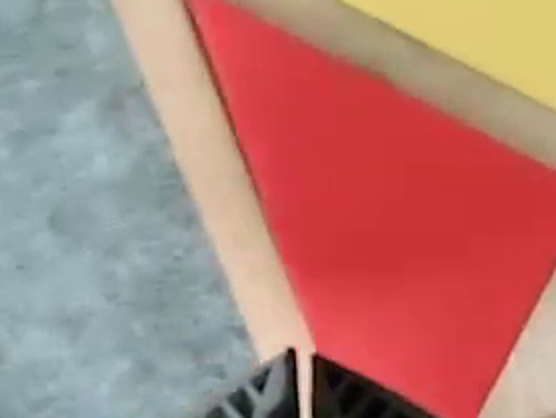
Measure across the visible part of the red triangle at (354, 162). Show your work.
True size ~ 3.6 cm
Edge pixels: (290, 284), (395, 86)
Size in the image = sqrt((395 - 290)**2 + (284 - 86)**2) = 224 px
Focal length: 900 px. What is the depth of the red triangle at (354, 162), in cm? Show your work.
Depth = focal length * true size / size in the image = 900 * 3.6 / 224 = 14.5 cm
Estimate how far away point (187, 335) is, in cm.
15.7
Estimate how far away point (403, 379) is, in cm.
14.7
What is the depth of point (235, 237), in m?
0.15
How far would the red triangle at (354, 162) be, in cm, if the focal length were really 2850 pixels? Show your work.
Depth = focal length * true size / size in the image = 2850 * 3.6 / 224 = 45.8 cm
